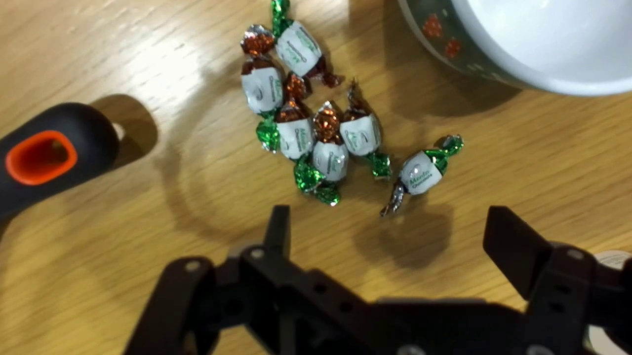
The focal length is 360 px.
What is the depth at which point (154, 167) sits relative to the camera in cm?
20.7

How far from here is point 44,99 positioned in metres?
0.193

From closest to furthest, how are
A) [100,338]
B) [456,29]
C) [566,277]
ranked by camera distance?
[566,277] < [456,29] < [100,338]

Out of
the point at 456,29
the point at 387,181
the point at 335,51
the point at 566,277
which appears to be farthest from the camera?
the point at 387,181

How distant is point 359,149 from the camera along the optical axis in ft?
0.639

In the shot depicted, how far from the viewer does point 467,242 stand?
23.4 cm

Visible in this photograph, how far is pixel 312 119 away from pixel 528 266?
0.125m

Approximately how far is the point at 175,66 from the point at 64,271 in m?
0.148

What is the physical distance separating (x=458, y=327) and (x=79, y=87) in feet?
0.685

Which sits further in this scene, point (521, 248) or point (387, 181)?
point (387, 181)

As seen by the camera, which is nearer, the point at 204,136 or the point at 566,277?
the point at 566,277

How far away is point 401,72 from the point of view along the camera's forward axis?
197mm

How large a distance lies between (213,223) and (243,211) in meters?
0.020

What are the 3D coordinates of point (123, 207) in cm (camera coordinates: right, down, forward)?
(-11.5, 1.7, 21.4)

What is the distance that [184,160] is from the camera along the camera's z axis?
0.207 m

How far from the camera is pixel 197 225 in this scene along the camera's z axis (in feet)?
0.721

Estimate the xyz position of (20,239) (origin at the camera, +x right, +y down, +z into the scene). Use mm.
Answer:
(-179, 36, 218)

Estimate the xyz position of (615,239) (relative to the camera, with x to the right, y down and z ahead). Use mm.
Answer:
(196, 40, 240)

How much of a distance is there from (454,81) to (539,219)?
0.108 meters

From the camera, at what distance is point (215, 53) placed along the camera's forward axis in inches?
7.45

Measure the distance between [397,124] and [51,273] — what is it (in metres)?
0.231

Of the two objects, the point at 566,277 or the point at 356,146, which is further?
the point at 356,146

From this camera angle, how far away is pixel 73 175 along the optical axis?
0.554 feet
